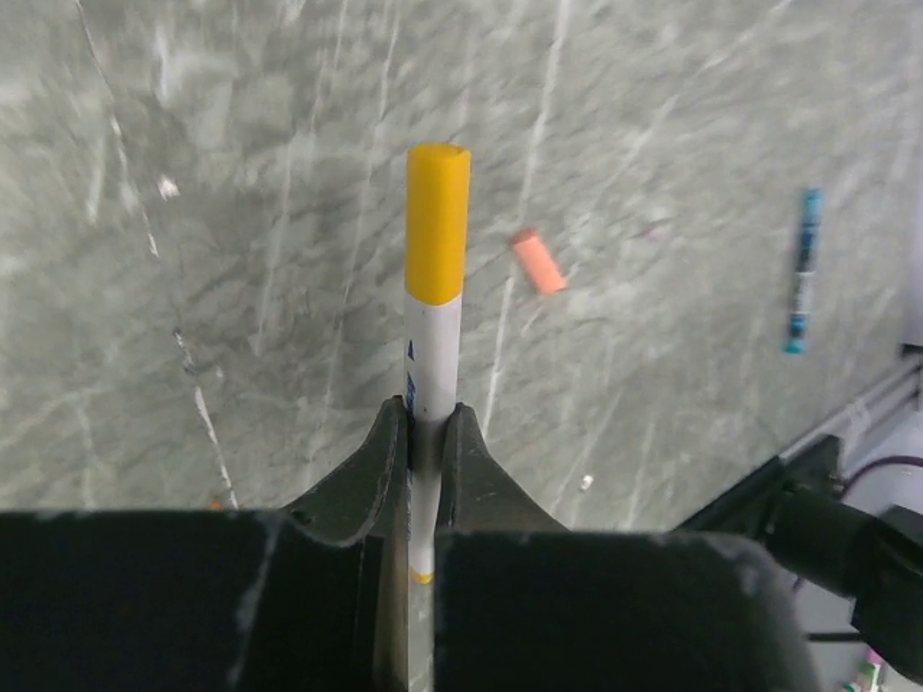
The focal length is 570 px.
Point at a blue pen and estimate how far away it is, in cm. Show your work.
Pixel: (805, 263)
Edge pixels: (794, 351), (814, 188)
Size in pixels = √((814 − 794)² + (351 − 188)²) = 164 px
True size ≈ 11.4 cm
Distance from the camera = focal length × true size / size in pixels = 570 × 11.4 / 164 = 39.6 cm
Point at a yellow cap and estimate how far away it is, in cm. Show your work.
Pixel: (437, 166)
Edge pixels: (430, 304), (440, 143)
Size in pixels = √((440 − 430)² + (304 − 143)²) = 161 px
True size ≈ 3.1 cm
Distance from the camera = focal length × true size / size in pixels = 570 × 3.1 / 161 = 11.0 cm
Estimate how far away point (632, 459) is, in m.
0.33
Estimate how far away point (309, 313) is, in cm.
20.4
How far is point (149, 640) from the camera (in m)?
0.03
